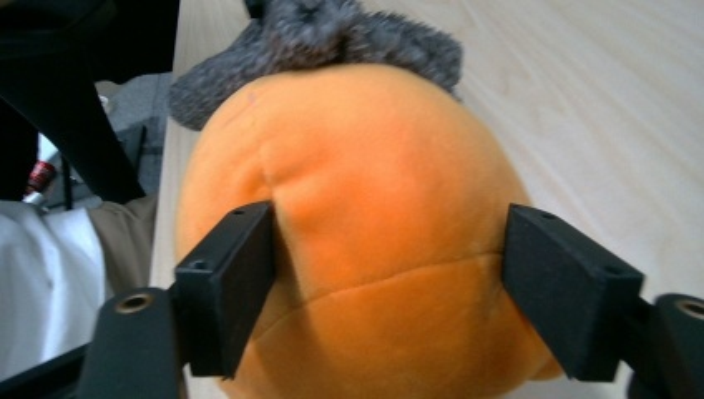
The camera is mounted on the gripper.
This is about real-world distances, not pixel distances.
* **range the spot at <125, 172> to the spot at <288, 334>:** 48.9 cm
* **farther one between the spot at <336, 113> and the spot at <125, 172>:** the spot at <125, 172>
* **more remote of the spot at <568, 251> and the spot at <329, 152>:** the spot at <329, 152>
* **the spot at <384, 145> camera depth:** 9.1 cm
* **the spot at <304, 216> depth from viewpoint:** 8.8 cm
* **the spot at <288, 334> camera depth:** 8.8 cm
